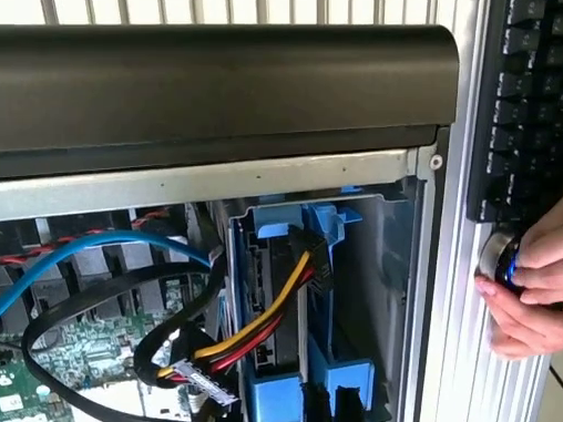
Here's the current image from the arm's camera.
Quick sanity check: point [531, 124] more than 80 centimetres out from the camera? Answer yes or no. no
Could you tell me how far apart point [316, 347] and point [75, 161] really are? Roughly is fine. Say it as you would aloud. thirteen centimetres
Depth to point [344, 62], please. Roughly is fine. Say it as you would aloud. thirteen centimetres
